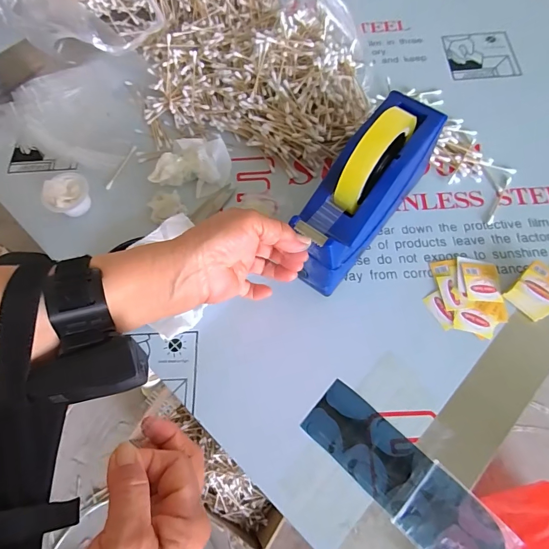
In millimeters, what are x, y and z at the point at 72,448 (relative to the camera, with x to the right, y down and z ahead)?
(-419, 361, 775)

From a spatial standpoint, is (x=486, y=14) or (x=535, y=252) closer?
(x=535, y=252)

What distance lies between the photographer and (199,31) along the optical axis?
51.8 centimetres

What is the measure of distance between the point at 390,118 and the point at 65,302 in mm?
296

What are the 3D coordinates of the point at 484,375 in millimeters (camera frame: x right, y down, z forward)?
(206, 99, 366)

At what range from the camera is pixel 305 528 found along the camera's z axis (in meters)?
0.327

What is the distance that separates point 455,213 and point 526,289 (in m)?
0.116

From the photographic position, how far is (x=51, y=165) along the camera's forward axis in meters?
0.494

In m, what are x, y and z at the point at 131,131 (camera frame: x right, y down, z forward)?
(-0.194, -0.194, 0.508)

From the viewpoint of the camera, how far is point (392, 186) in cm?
35.7

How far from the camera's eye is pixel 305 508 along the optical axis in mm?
333

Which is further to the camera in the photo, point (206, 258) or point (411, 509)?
point (411, 509)

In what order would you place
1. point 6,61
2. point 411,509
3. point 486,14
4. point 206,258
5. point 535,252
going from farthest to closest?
point 6,61 > point 486,14 > point 535,252 > point 411,509 > point 206,258

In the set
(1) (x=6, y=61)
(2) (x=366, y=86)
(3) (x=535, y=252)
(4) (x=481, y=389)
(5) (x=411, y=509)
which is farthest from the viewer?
(1) (x=6, y=61)

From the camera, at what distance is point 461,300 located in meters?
0.395

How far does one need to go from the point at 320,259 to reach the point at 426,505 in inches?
9.28

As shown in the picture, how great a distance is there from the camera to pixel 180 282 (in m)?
0.277

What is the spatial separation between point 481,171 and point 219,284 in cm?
36.2

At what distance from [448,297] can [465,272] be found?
37mm

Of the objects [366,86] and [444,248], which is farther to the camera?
[366,86]

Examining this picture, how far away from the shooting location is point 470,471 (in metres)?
0.339

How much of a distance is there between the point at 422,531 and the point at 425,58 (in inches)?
22.94

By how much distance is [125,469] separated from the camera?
21.8 cm
